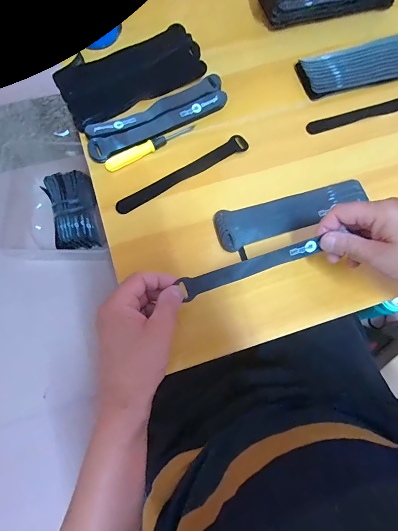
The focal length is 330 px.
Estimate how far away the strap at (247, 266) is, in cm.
35.5
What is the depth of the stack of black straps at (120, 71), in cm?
46.0
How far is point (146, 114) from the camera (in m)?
0.439
